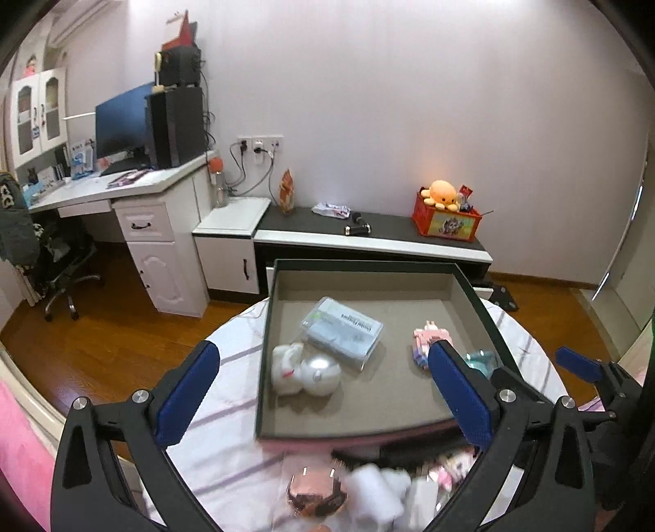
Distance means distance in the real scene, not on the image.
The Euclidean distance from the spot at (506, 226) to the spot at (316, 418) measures 173.3 cm.
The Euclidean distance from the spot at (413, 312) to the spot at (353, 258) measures 76.7 cm.
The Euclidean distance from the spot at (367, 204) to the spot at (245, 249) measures 69.6 cm.
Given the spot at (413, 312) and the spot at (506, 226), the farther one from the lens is the spot at (506, 226).
